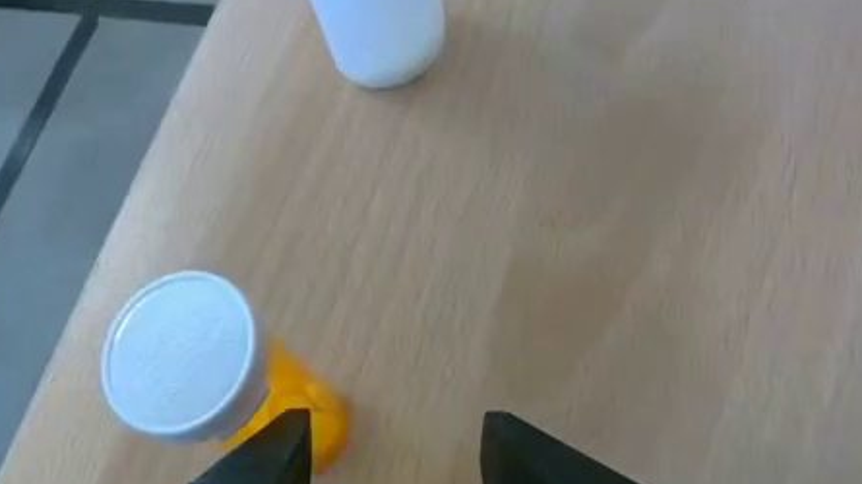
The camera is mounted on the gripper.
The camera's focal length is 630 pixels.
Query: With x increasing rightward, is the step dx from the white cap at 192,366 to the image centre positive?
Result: yes
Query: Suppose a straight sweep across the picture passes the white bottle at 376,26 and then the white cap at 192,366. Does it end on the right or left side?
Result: left
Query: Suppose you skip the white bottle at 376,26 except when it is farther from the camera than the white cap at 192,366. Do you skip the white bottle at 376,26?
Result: no
